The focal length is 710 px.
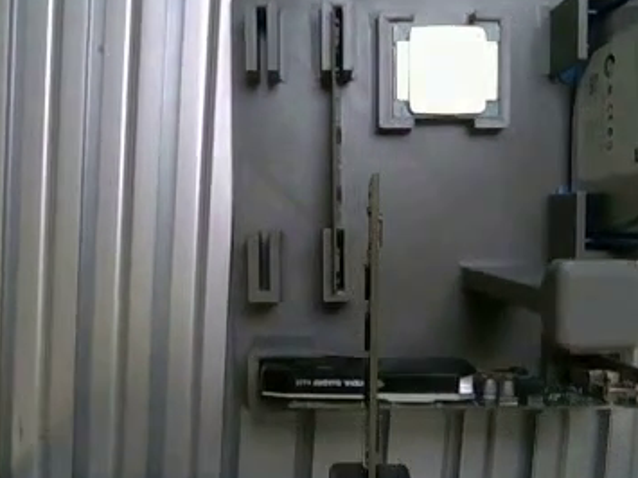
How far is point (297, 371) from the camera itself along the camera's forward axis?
11.59 inches

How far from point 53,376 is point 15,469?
0.05 m

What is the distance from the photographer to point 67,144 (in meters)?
0.36

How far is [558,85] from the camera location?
0.36 metres

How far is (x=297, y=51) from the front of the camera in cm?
36.1

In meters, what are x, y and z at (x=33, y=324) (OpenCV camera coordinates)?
(-0.148, 0.044, 0.362)

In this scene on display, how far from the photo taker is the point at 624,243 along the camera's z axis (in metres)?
0.31

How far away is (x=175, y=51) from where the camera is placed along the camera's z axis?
367 mm

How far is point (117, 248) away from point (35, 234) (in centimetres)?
4.3

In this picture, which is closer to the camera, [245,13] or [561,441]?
[245,13]

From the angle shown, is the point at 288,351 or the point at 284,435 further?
the point at 284,435

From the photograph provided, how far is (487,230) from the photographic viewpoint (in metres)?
0.36

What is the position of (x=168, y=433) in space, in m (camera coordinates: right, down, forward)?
(-0.080, 0.103, 0.367)

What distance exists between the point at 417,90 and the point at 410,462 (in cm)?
19.3

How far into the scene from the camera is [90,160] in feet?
1.20

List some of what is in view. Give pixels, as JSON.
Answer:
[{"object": "ram", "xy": [374, 308]}]

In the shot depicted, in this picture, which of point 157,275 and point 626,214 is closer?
point 626,214

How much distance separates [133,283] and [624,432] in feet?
0.90
